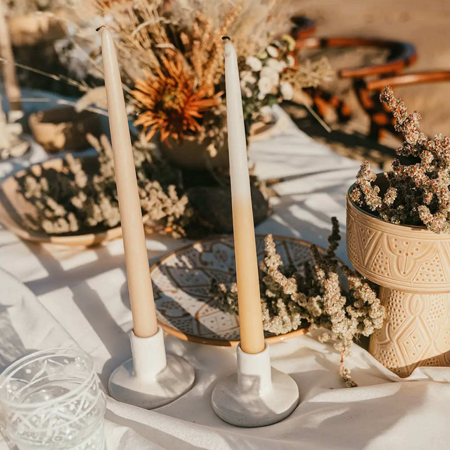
Checking the tall cream candle located at (243, 213) against the gold rim plate located at (194, 285), the one with less depth is the tall cream candle.
The range from the camera to the white ceramic candle holder located at (150, 374) is 70.7 centimetres.
The range from the camera to the surface at (98, 345) is 77.7 centimetres.
